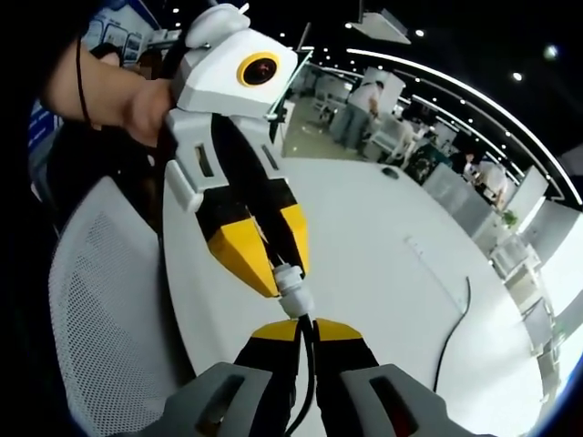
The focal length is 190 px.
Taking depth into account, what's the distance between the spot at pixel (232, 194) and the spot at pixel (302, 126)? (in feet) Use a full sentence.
distance from the spot at pixel (232, 194) to the spot at pixel (302, 126) is roughly 13.3 ft
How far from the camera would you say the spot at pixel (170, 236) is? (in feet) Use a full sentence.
The distance from the camera to the spot at pixel (170, 236) is 1.0 ft.
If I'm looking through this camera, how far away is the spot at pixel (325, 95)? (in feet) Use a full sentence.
The distance from the camera to the spot at pixel (325, 95) is 13.0 ft.
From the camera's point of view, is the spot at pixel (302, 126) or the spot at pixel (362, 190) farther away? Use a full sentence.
Checking the spot at pixel (362, 190) against the spot at pixel (302, 126), the farther from the camera turns out to be the spot at pixel (302, 126).
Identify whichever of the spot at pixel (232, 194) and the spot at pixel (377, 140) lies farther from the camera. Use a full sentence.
Of the spot at pixel (232, 194) and the spot at pixel (377, 140), the one sitting further away is the spot at pixel (377, 140).
